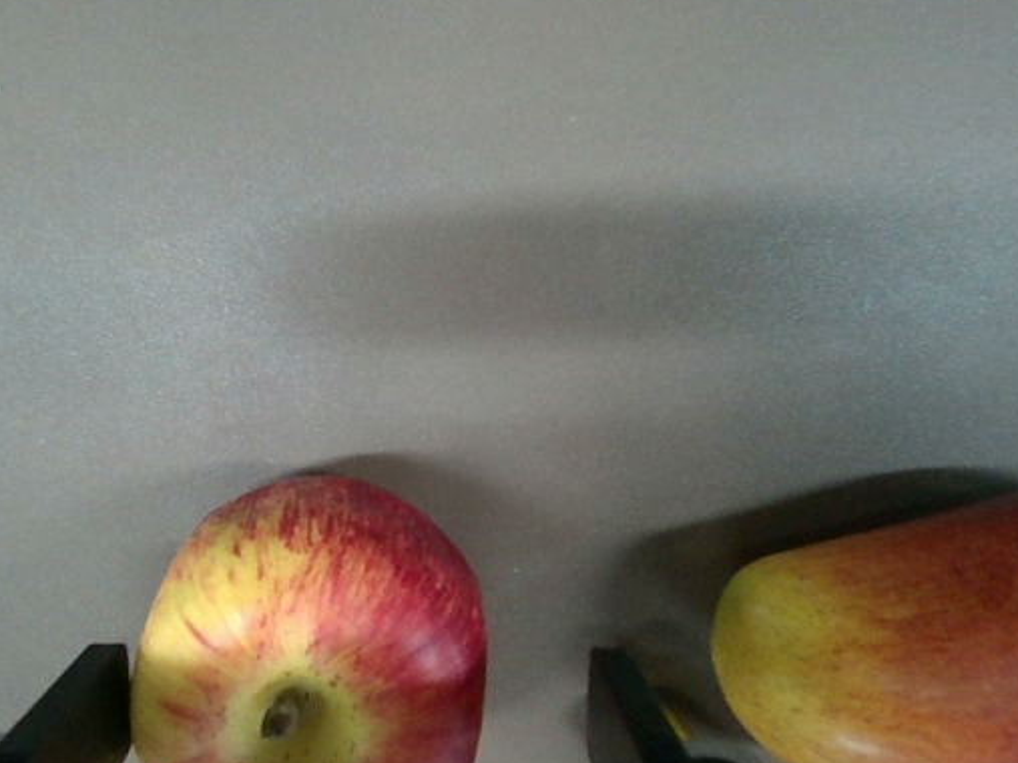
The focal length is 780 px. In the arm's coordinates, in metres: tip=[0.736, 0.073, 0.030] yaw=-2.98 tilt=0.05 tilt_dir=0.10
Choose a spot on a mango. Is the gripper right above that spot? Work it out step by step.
Mango: at (896, 655)
Going straight down, the gripper lands at: (359, 690)
Offset right in the image ≈ 0.102 m
Offset up in the image ≈ 0.013 m
Image right, in the arm's axes = (cos(yaw), sin(yaw)) = (cos(-2.98), sin(-2.98)) = (-0.987, -0.161)
Image up, in the arm's axes = (-sin(yaw), cos(yaw)) = (0.161, -0.987)
Move = offset right × image right + offset up × image up = 0.102 × (-0.987, -0.161) + 0.013 × (0.161, -0.987) = (-0.099, -0.029) m
Goal = tip + move = (0.736, 0.073) + (-0.099, -0.029) = (0.637, 0.044) m
Distance to move = √((-0.099)² + (-0.029)²) = 0.103 m
Lined up (within 0.02 m)? 0.103 ≥ 0.02, so no
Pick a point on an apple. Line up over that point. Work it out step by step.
Apple: at (314, 667)
Going straight down, the gripper lands at: (359, 690)
Offset right in the image ≈ -0.004 m
Offset up in the image ≈ 0.017 m
Image right, in the arm's axes = (cos(yaw), sin(yaw)) = (cos(-2.98), sin(-2.98)) = (-0.987, -0.161)
Image up, in the arm's axes = (-sin(yaw), cos(yaw)) = (0.161, -0.987)
Move = offset right × image right + offset up × image up = -0.004 × (-0.987, -0.161) + 0.017 × (0.161, -0.987) = (0.007, -0.016) m
Goal = tip + move = (0.736, 0.073) + (0.007, -0.016) = (0.743, 0.057) m
Distance to move = √(0.007² + (-0.016)²) = 0.017 m
Already lined up (within 0.02 m)? 0.017 < 0.02, so yes
